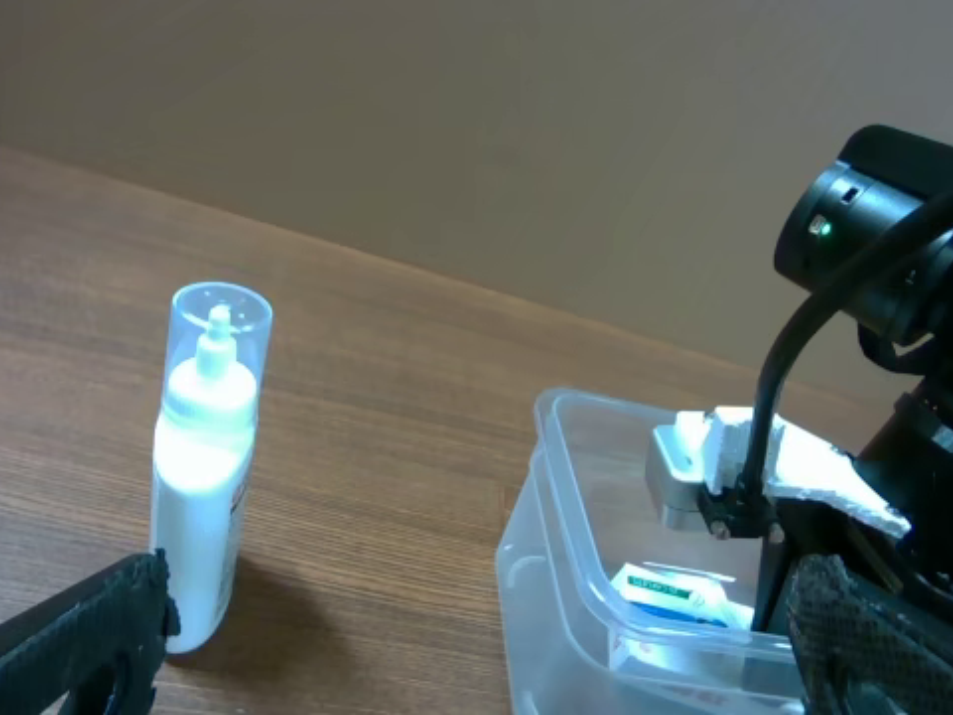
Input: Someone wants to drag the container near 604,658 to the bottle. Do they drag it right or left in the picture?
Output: Left.
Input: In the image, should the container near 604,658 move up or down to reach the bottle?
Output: Up.
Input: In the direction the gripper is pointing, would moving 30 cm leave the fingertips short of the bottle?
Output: No.
